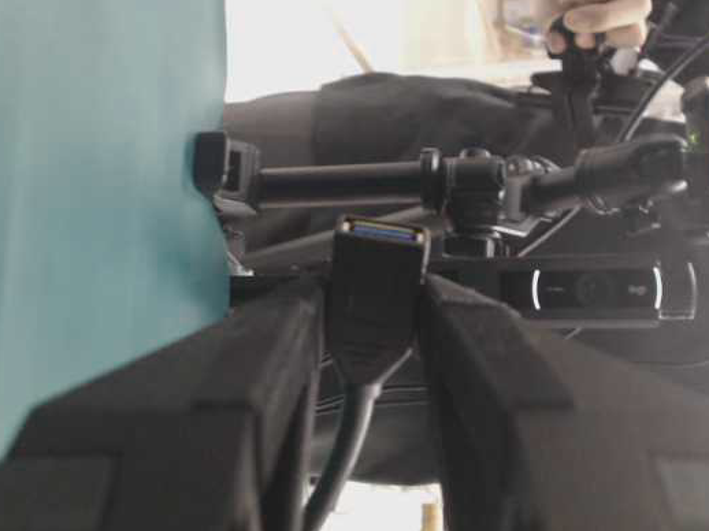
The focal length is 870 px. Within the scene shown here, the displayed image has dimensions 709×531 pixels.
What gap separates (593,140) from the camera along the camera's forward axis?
0.602 meters

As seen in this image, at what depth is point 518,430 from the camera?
0.260 ft

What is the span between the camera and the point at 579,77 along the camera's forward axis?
584 millimetres

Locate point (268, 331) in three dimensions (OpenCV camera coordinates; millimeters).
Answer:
(-11, 8, 110)

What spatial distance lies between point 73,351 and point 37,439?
1.046ft

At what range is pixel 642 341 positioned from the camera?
66.0 centimetres

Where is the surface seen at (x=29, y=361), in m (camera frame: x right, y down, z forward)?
(-0.132, 0.039, 0.351)

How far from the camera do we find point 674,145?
47.7cm

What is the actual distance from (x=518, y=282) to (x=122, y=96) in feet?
0.730

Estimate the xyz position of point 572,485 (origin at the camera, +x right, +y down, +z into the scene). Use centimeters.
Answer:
(1.8, 1.8, 7.2)

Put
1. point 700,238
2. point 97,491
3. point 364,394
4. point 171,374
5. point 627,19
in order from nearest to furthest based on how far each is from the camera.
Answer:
point 97,491 < point 171,374 < point 364,394 < point 700,238 < point 627,19

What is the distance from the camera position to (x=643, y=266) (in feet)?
1.435

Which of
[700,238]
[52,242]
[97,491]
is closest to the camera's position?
[97,491]

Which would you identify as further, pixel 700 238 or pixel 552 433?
pixel 700 238

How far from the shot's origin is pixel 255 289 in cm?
51.5

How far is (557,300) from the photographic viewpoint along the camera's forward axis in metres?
0.455

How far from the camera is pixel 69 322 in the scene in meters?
0.376

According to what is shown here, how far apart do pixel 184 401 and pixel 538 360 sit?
1.53 inches

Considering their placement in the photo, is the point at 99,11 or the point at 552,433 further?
the point at 99,11

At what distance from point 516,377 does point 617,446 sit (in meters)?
0.016

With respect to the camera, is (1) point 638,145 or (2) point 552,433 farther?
(1) point 638,145

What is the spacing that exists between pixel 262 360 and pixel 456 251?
0.438 m
